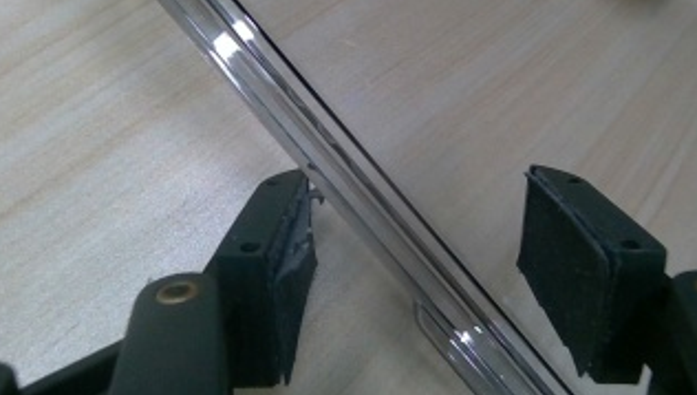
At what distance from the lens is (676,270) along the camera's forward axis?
5.29 inches

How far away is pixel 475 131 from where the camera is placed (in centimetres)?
13.6

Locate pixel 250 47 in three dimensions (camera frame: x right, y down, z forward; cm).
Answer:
(-2.6, -4.1, 13.0)

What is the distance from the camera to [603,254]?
0.067 m

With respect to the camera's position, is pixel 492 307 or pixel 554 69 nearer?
pixel 492 307

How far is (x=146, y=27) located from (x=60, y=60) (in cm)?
2.2

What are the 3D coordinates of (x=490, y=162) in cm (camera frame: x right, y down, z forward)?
(4.0, -1.0, 13.4)

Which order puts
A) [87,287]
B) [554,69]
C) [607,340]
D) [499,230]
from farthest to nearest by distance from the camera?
[554,69] → [499,230] → [87,287] → [607,340]

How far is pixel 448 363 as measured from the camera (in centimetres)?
11.4

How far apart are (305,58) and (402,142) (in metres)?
0.036

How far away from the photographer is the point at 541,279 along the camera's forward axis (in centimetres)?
8.9

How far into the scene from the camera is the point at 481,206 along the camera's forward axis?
0.129 m

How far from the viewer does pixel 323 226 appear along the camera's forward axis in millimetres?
118

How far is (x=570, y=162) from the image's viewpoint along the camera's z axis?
0.456ft

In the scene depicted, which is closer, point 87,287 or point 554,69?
point 87,287

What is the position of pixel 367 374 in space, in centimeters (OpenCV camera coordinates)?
(0.4, 4.0, 11.0)

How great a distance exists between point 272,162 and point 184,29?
0.044 metres

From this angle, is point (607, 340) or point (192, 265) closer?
point (607, 340)

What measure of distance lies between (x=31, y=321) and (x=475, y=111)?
119 millimetres

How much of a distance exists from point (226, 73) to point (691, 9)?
17.5 cm

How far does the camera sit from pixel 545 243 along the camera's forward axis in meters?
0.085

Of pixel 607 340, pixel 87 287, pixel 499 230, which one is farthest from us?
pixel 499 230

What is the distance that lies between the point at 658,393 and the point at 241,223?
6.6cm
